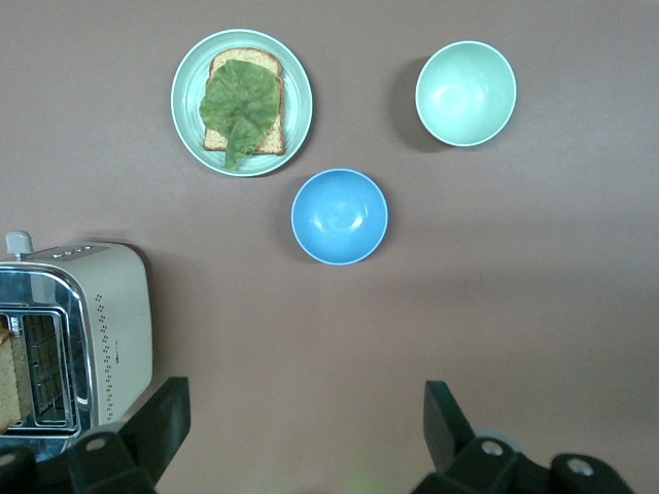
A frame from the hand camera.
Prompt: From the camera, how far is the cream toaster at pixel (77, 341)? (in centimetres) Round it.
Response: around 46 centimetres

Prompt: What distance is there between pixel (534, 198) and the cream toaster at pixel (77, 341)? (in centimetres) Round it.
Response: around 65 centimetres

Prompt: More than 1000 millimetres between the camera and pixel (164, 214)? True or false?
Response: false

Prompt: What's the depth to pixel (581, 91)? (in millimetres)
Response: around 580 millimetres

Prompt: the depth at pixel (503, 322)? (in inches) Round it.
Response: around 25 inches

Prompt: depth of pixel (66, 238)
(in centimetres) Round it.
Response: around 61 centimetres

